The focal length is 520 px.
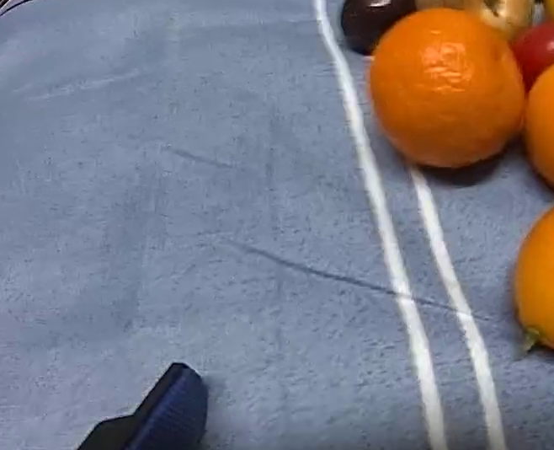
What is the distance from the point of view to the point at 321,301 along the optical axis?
5.17 inches

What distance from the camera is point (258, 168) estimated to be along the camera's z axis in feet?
0.529

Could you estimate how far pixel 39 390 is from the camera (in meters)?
0.134

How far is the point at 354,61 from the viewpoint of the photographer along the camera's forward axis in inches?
7.15

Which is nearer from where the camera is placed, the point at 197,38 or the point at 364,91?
the point at 364,91

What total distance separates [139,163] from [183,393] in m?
0.090

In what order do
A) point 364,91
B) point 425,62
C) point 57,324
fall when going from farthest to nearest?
1. point 364,91
2. point 57,324
3. point 425,62

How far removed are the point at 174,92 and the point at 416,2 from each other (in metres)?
0.094

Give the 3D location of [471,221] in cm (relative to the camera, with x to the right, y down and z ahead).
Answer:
(5.3, -0.1, 13.6)

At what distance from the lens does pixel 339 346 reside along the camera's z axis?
0.403ft

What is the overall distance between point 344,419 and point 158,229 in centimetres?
7.9

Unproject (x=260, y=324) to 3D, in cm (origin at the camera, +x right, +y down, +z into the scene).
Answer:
(-0.5, 2.5, 13.1)

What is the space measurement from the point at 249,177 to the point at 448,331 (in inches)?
3.00

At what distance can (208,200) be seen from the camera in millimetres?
158

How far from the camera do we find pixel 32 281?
0.510ft

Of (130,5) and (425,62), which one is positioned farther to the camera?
(130,5)

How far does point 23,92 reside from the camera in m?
0.219

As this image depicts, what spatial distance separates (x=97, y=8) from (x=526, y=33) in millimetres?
210

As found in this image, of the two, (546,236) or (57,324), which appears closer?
(546,236)

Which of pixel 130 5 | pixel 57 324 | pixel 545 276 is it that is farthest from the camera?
pixel 130 5

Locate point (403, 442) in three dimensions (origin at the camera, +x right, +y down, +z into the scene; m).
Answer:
(0.026, 0.049, 0.106)

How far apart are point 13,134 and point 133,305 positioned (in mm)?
113

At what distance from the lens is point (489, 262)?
0.419 feet
